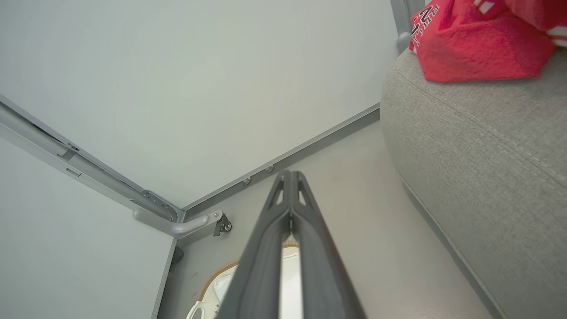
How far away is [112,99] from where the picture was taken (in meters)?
0.58

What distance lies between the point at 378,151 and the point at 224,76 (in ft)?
1.60

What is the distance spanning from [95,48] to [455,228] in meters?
0.78

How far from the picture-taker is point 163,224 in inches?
29.10

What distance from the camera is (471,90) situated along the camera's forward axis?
0.695ft

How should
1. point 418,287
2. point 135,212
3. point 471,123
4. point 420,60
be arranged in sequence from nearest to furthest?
point 471,123 → point 420,60 → point 418,287 → point 135,212

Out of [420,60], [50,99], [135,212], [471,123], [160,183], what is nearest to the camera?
[471,123]

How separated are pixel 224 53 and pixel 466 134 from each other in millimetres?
521

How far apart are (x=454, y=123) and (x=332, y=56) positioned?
0.42 metres

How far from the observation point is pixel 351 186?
2.027 feet

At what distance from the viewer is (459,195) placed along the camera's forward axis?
0.23 metres

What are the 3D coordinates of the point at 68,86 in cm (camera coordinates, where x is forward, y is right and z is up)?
(53.5, -55.4, 18.8)

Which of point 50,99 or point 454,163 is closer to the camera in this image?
point 454,163

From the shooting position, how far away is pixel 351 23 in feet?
1.71

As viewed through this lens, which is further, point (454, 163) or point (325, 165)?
point (325, 165)

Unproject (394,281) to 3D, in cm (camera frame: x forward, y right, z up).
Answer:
(42.3, 22.0, -24.3)

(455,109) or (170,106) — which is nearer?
(455,109)

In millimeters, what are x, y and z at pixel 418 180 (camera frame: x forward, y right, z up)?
(324, 204, -32)

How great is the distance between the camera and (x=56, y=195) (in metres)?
0.53

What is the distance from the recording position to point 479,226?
0.21m

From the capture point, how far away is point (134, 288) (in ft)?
1.93

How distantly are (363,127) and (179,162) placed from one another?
2.097 feet

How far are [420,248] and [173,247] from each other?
74.6 cm
